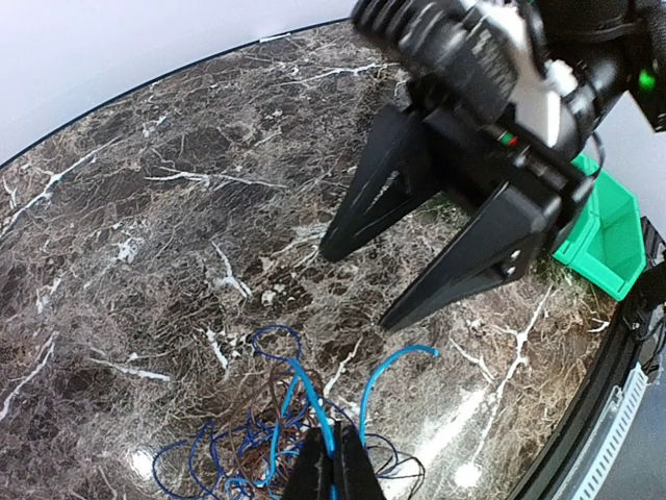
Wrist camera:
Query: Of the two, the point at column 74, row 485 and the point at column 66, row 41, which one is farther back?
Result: point at column 66, row 41
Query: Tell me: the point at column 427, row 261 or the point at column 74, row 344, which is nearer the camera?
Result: point at column 74, row 344
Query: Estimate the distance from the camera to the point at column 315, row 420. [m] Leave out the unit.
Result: 0.298
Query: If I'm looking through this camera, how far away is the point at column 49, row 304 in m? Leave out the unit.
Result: 0.294
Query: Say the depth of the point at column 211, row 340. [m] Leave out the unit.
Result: 0.314
